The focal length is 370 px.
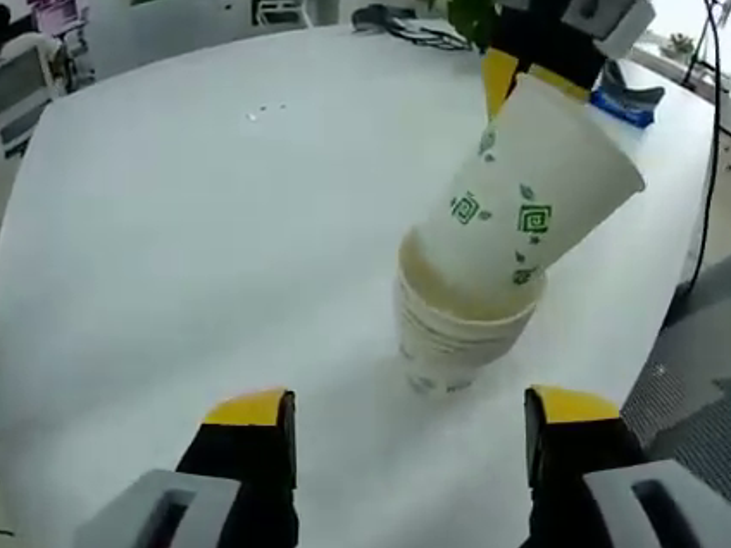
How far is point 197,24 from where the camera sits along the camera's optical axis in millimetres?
804

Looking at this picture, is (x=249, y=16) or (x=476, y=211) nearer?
(x=476, y=211)

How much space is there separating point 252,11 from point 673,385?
3012 mm

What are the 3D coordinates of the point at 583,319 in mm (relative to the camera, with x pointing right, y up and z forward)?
(193, -47, 284)

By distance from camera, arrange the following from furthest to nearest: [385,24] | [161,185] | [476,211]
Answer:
[385,24]
[161,185]
[476,211]

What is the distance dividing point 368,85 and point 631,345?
611 millimetres

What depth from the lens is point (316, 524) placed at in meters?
0.185

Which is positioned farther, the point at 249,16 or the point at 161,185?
the point at 249,16

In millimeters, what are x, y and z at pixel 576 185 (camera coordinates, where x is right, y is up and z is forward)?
(77, 31, 114)

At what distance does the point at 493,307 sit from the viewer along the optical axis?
0.159m

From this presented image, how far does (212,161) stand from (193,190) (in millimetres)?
64

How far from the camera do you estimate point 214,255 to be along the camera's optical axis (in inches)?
12.81

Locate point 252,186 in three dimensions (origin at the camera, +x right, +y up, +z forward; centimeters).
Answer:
(-13.2, 9.6, 39.6)

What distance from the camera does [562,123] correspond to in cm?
10.8

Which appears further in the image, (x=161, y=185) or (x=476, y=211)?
(x=161, y=185)

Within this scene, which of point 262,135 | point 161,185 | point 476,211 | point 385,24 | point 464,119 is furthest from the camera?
point 385,24

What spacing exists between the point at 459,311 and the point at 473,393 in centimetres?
11.1

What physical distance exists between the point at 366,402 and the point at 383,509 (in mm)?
77

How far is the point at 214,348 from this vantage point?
0.263m

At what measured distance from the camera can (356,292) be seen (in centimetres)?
30.5

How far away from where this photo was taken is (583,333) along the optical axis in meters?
0.275

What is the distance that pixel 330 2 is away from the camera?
2.476 meters

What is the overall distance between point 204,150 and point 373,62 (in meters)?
0.490
